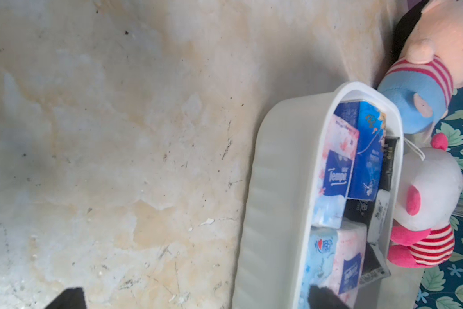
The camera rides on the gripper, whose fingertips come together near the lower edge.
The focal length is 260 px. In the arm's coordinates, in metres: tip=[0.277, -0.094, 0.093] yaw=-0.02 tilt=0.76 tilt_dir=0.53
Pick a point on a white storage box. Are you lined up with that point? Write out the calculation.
White storage box: at (293, 127)
Going straight down, the gripper lands at: (118, 231)
Gap right in the picture ≈ 0.106 m
Gap up in the picture ≈ 0.057 m
Picture right, in the arm's axes = (cos(yaw), sin(yaw)) = (cos(-0.02), sin(-0.02)) = (1.000, -0.020)
Picture up, in the arm's axes = (-sin(yaw), cos(yaw)) = (0.020, 1.000)
Move = gap right · picture right + gap up · picture up = 0.106 · (1.000, -0.020) + 0.057 · (0.020, 1.000) = (0.107, 0.055) m
Target = tip + move = (0.277, -0.094) + (0.107, 0.055) = (0.384, -0.039) m
Length of the move = √(0.107² + 0.055²) = 0.120 m
Lined up (within 0.02 m)? 0.120 ≥ 0.02, so no
